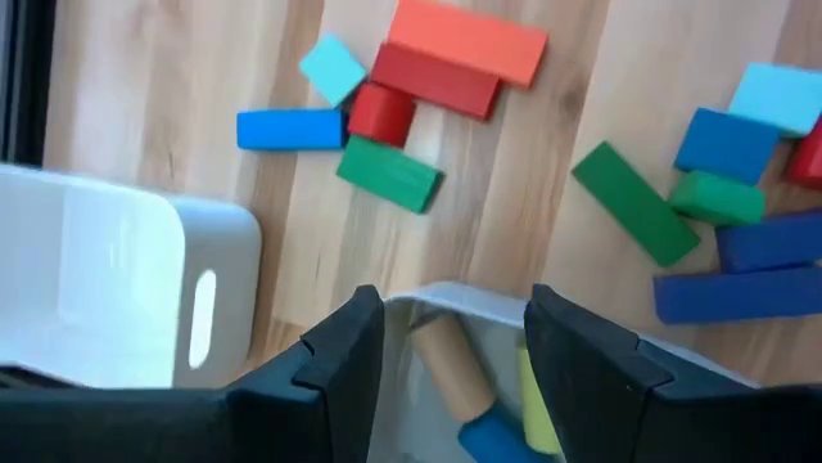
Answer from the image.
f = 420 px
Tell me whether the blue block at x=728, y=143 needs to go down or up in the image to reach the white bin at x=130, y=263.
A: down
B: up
A
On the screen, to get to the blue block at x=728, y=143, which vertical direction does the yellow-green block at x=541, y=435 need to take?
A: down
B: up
B
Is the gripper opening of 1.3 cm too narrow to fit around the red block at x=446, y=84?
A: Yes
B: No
A
